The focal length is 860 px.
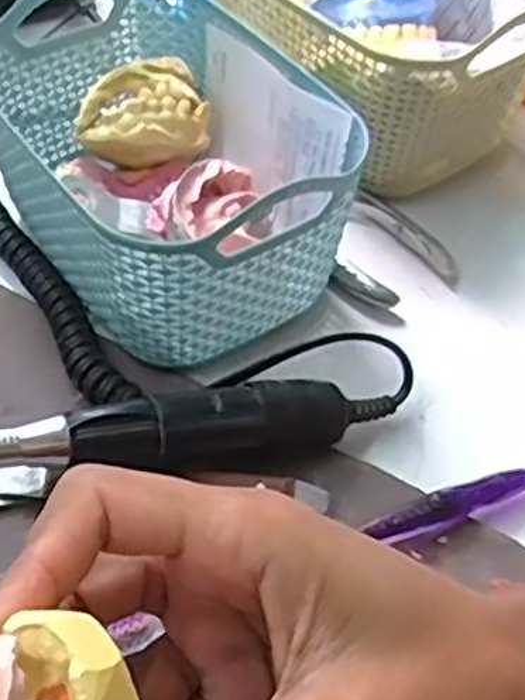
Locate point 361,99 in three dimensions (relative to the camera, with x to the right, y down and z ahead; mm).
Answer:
(44, -112, 396)

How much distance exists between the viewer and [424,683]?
0.184 metres

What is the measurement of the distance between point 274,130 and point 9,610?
0.889 ft

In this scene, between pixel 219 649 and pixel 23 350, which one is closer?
pixel 219 649

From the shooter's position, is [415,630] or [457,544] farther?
[457,544]

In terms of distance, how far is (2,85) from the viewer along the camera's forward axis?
0.389m

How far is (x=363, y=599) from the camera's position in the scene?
0.632ft

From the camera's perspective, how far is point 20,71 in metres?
0.394

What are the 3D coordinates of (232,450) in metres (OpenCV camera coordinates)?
(-0.012, 0.037, 0.314)

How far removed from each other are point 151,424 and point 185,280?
0.053 metres

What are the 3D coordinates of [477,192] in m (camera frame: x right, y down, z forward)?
(0.107, -0.079, 0.447)

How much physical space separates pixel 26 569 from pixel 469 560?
0.189 m

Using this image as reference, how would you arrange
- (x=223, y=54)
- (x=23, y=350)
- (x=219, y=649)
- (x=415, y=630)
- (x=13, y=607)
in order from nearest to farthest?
(x=13, y=607), (x=415, y=630), (x=219, y=649), (x=23, y=350), (x=223, y=54)

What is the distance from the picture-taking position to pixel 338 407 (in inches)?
13.19

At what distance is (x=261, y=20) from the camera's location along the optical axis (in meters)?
0.420

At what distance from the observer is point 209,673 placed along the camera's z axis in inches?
8.40

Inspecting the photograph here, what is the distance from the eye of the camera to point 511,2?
41.7 cm

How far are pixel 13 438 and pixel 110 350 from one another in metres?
0.086

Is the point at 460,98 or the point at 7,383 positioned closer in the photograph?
the point at 7,383

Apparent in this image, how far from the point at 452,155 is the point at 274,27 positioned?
4.14 inches

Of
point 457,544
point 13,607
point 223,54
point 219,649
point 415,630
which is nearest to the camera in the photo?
point 13,607

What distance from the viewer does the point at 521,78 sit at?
42.3 cm

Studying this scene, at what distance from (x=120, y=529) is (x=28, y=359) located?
7.33 inches
